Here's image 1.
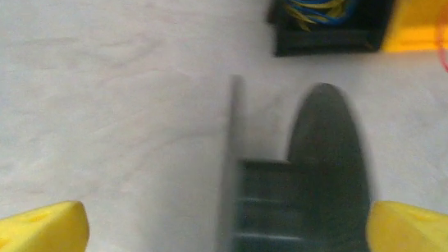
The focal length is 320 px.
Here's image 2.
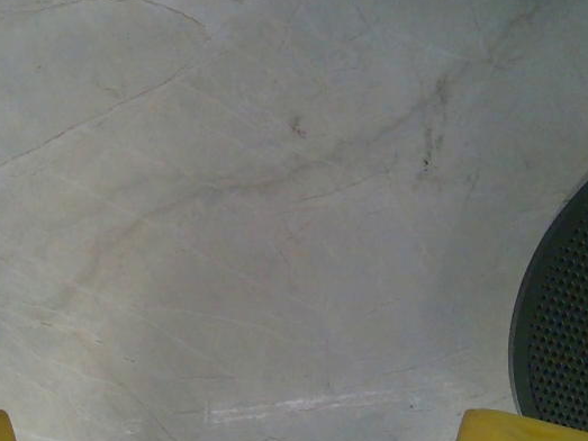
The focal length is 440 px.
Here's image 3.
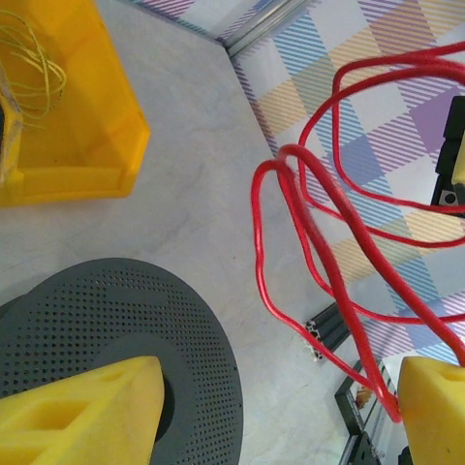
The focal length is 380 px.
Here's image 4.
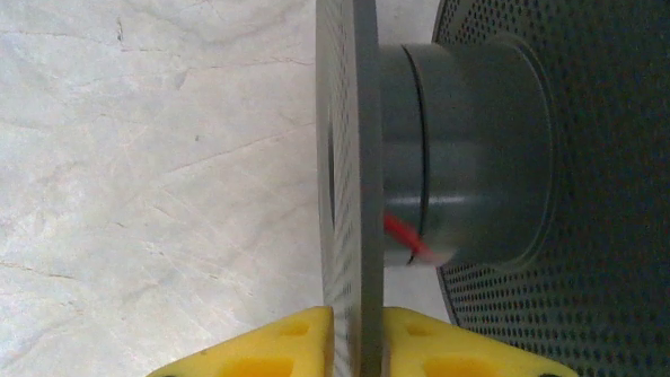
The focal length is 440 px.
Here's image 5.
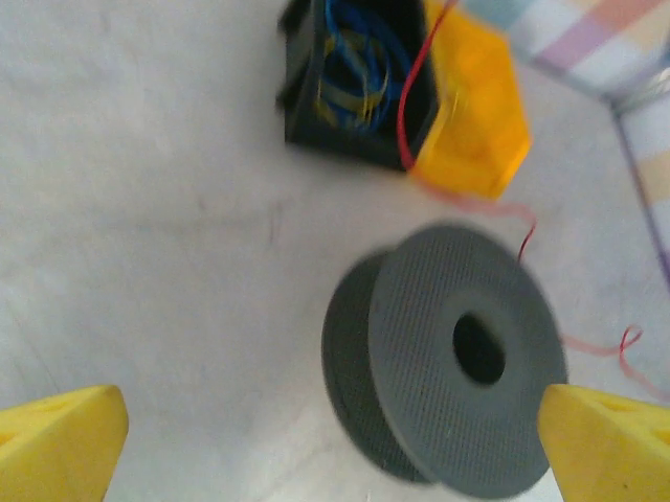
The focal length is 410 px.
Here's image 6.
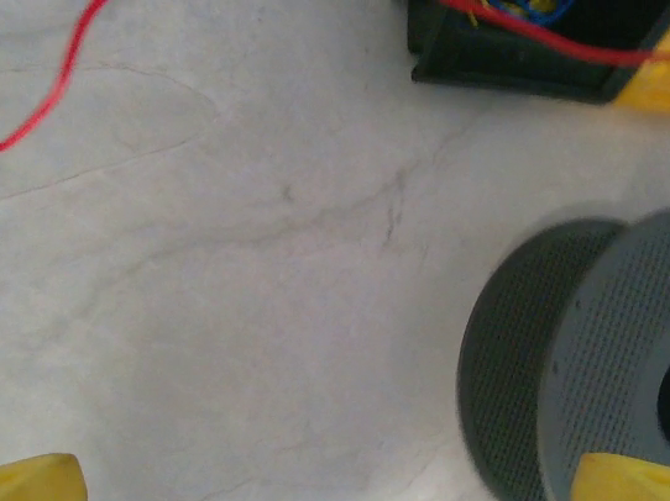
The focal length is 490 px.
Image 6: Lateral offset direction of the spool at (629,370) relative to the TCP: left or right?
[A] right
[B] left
[A]
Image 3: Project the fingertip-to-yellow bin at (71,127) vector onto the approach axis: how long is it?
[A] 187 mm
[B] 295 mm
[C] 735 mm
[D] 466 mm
[B]
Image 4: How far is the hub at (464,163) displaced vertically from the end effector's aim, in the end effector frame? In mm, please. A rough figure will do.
15 mm up
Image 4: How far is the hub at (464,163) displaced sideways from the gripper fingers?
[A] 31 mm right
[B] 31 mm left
[A]
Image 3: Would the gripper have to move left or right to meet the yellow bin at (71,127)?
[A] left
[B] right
[A]
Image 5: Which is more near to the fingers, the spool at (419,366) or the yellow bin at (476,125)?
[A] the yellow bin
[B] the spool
[B]
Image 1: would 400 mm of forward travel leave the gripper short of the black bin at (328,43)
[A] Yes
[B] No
[B]
